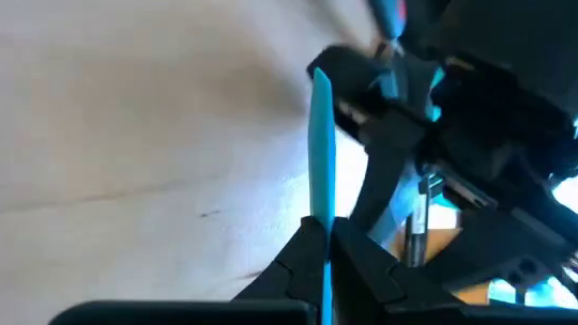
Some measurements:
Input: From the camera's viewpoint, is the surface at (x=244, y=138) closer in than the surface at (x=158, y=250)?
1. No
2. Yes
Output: 1.
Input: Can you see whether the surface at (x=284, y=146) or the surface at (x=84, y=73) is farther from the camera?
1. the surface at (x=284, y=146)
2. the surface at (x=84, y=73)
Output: 1.
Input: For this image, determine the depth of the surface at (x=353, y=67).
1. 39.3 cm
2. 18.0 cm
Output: 2.
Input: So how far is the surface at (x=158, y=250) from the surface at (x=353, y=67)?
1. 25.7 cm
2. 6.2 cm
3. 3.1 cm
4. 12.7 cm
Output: 4.
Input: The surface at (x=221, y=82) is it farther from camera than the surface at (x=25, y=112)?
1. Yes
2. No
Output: 1.
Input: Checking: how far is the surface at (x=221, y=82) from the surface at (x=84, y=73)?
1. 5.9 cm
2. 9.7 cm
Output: 1.
